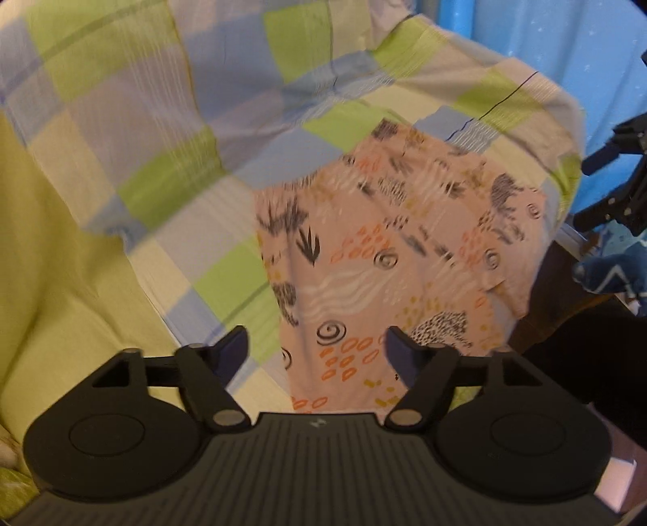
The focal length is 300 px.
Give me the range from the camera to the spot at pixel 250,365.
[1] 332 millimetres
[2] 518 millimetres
[1]
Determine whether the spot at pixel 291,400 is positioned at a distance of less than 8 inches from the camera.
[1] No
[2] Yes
[1]
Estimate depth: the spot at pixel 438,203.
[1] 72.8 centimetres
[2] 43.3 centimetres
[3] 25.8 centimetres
[2]
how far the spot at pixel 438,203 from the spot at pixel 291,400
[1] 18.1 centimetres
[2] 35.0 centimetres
[2]
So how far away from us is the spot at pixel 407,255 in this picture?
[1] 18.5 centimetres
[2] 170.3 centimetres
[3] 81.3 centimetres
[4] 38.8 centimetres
[4]
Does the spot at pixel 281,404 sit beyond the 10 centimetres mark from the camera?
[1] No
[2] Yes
[2]
